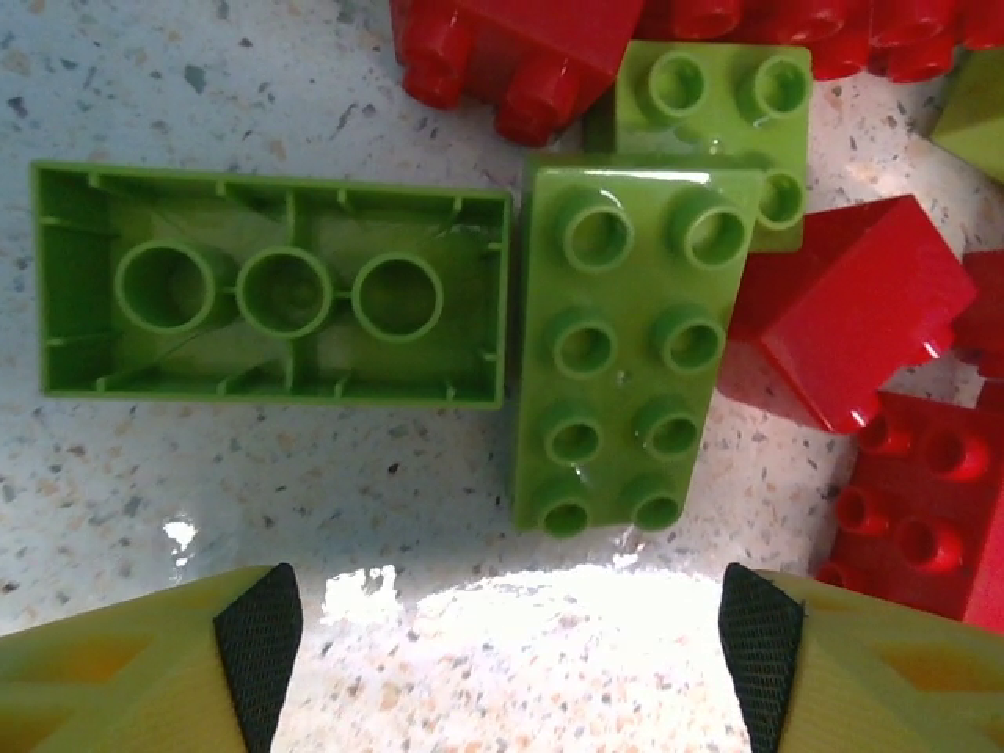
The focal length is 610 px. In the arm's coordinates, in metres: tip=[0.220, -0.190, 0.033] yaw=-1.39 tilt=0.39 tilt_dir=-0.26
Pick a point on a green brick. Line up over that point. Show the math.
Green brick: pixel (193, 286)
Where the gripper would land: (489, 539)
Offset right in the image ≈ -0.047 m
Offset up in the image ≈ 0.048 m
Image right, in the arm's axes = (cos(yaw), sin(yaw)) = (cos(-1.39), sin(-1.39)) = (0.180, -0.984)
Image up, in the arm's axes = (-sin(yaw), cos(yaw)) = (0.984, 0.180)
Move = offset right × image right + offset up × image up = -0.047 × (0.180, -0.984) + 0.048 × (0.984, 0.180) = (0.039, 0.055) m
Target = tip + move = (0.220, -0.190) + (0.039, 0.055) = (0.259, -0.135) m
Distance to move = √(0.039² + 0.055²) = 0.067 m
Lined up before moving (within 0.02 m)? 0.067 ≥ 0.02, so no
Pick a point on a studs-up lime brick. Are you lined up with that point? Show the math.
Studs-up lime brick: pixel (727, 105)
Where the gripper would land: (489, 539)
Offset right in the image ≈ 0.034 m
Offset up in the image ≈ 0.074 m
Image right, in the arm's axes = (cos(yaw), sin(yaw)) = (cos(-1.39), sin(-1.39)) = (0.180, -0.984)
Image up, in the arm's axes = (-sin(yaw), cos(yaw)) = (0.984, 0.180)
Move = offset right × image right + offset up × image up = 0.034 × (0.180, -0.984) + 0.074 × (0.984, 0.180) = (0.079, -0.020) m
Target = tip + move = (0.220, -0.190) + (0.079, -0.020) = (0.299, -0.210) m
Distance to move = √(0.079² + (-0.020)²) = 0.081 m
Lined up (within 0.02 m)? 0.081 ≥ 0.02, so no
